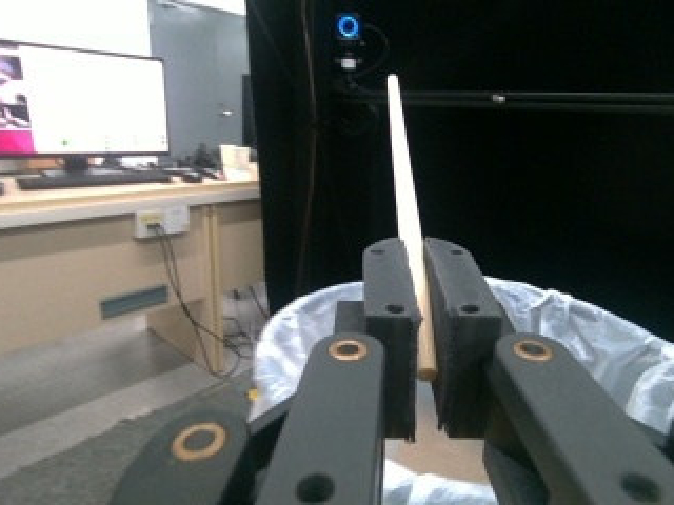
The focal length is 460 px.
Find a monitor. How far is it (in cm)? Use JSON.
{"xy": [55, 102], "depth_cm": 146.8}
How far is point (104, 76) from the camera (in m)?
1.55
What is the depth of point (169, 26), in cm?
398.2
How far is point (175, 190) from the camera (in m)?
1.50
